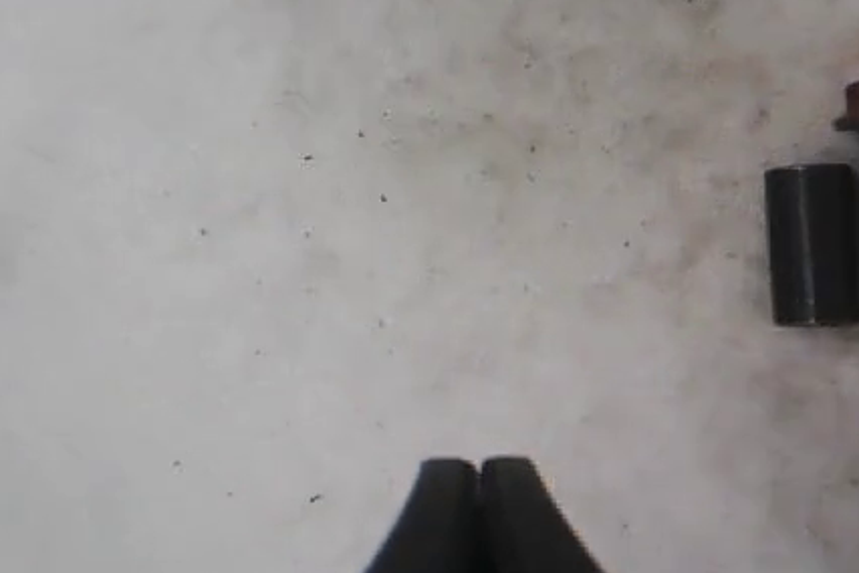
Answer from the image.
Operator: Longest side of the loose sleeve — how long?
A: 1.3 inches
B: 0.7 inches
Robot: A
